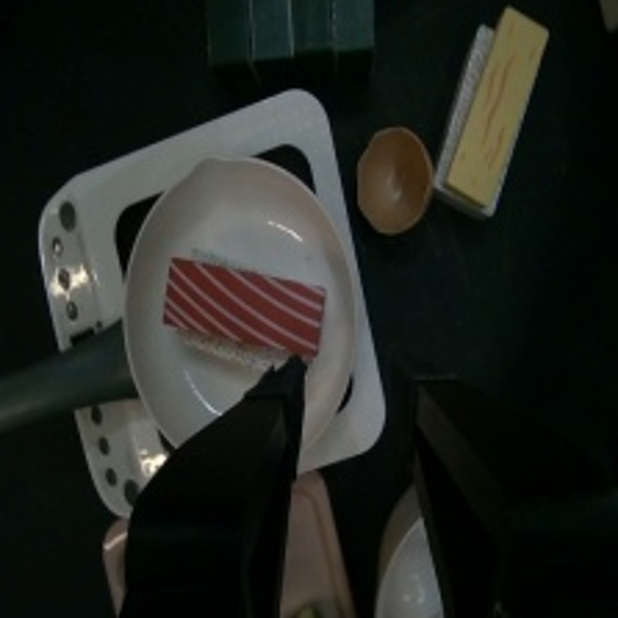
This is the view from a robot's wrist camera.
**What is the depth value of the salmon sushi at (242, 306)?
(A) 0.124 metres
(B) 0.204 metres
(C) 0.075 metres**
(B)

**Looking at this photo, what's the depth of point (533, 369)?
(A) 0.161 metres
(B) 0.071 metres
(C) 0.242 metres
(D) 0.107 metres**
(C)

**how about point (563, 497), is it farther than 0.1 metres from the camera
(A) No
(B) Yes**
(A)

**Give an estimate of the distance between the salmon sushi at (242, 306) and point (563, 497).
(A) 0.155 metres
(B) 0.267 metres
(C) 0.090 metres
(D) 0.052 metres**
(A)

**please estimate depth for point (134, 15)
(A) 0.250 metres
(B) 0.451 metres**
(A)

